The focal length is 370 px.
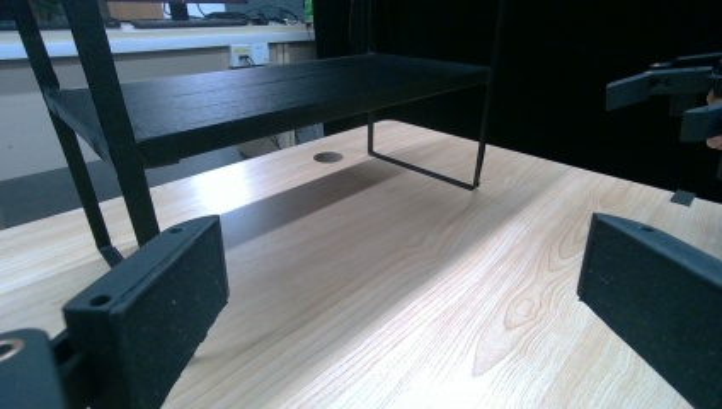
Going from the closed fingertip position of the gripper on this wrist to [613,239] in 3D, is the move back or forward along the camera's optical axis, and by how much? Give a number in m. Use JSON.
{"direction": "back", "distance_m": 0.029}

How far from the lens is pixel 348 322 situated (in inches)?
14.65

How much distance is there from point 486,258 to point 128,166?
403 mm

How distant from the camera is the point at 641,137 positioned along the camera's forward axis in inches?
42.34

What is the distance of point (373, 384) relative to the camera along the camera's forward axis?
12.23 inches

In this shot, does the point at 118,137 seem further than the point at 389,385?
No

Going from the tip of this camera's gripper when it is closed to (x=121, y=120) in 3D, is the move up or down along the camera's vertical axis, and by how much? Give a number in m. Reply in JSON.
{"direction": "up", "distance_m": 0.058}

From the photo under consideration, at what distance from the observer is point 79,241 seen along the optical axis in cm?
49.5

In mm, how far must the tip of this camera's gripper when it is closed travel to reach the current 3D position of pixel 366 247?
382

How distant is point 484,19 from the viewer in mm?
1305

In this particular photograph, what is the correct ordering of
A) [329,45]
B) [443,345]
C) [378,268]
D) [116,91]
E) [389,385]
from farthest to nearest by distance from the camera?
1. [329,45]
2. [378,268]
3. [443,345]
4. [389,385]
5. [116,91]

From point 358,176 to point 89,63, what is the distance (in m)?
0.514

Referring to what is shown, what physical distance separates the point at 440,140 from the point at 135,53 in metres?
1.213

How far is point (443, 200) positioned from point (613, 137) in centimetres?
83.9

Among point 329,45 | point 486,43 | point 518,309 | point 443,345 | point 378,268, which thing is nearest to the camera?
point 443,345

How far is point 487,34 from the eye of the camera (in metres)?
1.310

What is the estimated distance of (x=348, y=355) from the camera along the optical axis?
0.337 meters

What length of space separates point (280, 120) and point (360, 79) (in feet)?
0.572

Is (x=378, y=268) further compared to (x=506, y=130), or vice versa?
(x=506, y=130)

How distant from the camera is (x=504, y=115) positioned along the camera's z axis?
1.337m

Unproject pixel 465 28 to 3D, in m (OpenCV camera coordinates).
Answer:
(0.394, -0.653, 1.363)

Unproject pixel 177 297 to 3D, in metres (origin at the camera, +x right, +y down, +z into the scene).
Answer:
(-0.035, 0.018, 0.072)

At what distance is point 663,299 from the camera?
7.3 centimetres

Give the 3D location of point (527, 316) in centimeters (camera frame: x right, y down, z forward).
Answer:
(17.4, 11.6, 38.2)

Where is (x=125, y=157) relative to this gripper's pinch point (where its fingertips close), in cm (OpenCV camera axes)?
(-16.0, -3.6, 12.0)

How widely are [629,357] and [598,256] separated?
0.336 meters
